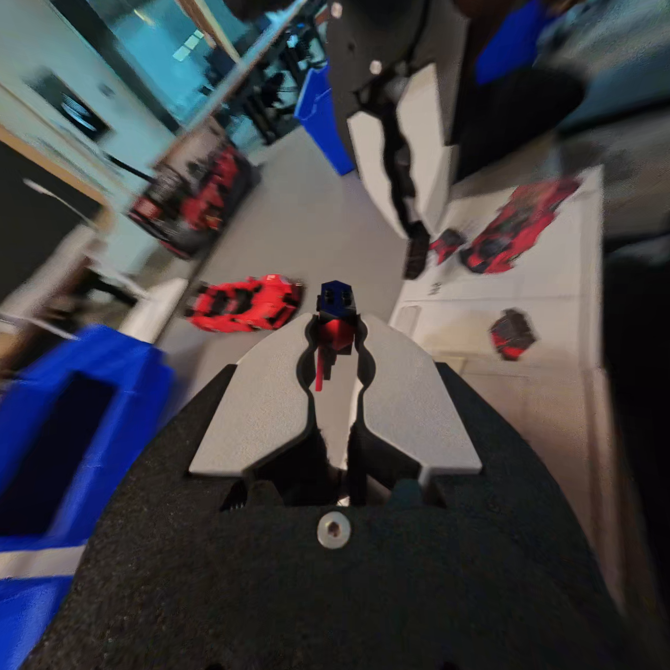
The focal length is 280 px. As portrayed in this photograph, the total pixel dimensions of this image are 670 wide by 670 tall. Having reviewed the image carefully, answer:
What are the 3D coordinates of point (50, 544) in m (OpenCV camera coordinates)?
(-0.236, 0.174, 0.234)

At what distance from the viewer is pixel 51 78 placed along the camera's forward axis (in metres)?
3.615

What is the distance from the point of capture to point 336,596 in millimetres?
43

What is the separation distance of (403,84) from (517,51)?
0.809ft

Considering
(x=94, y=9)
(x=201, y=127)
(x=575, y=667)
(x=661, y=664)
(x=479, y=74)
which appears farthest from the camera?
(x=94, y=9)

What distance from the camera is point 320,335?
0.125 metres

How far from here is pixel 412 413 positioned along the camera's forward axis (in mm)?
77

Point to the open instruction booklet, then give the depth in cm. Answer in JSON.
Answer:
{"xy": [507, 363], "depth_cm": 15.4}

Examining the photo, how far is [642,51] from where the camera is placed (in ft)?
3.984

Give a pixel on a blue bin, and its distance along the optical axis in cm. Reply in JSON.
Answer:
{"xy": [69, 417], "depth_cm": 37.7}

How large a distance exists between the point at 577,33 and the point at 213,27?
3883 mm

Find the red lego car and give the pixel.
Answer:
[246,302]

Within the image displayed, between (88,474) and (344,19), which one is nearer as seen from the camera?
(344,19)

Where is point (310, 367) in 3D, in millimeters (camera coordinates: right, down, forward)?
(-9, 12, 105)

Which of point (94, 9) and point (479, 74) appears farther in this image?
point (94, 9)

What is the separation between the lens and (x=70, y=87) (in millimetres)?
3770

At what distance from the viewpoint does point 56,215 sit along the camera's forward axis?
0.462m

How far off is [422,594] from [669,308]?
0.635ft

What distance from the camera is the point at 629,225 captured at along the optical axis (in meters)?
0.187

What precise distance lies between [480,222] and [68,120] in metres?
5.755

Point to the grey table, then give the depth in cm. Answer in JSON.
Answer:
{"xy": [308, 224], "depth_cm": 41.9}
